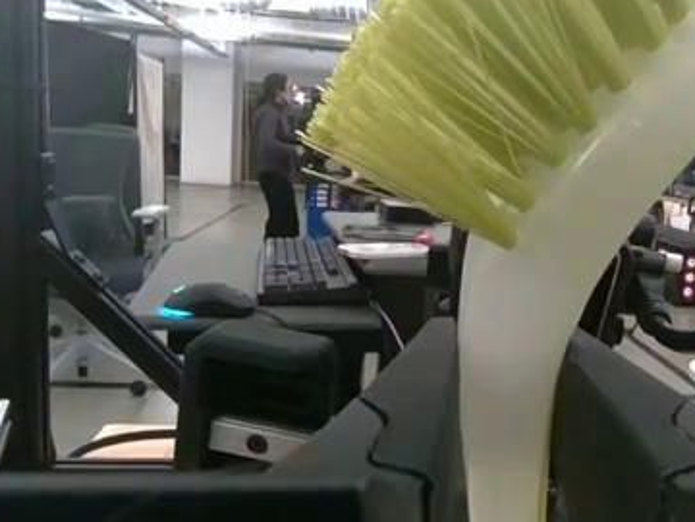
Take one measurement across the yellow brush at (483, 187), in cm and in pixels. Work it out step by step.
Real size: about 4.8 cm
Endpoints: (317, 116), (617, 245)
Apparent size = sqrt((617 - 317)^2 + (245 - 116)^2) = 327 px
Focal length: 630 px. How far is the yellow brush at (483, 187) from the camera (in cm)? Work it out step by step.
Distance from the camera = focal length * real size / apparent size = 630 * 4.8 / 327 = 9.2 cm
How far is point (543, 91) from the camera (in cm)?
9.0
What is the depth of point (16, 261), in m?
0.47
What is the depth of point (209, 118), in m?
5.08
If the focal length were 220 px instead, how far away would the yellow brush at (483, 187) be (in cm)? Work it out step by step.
Distance from the camera = focal length * real size / apparent size = 220 * 4.8 / 327 = 3.2 cm
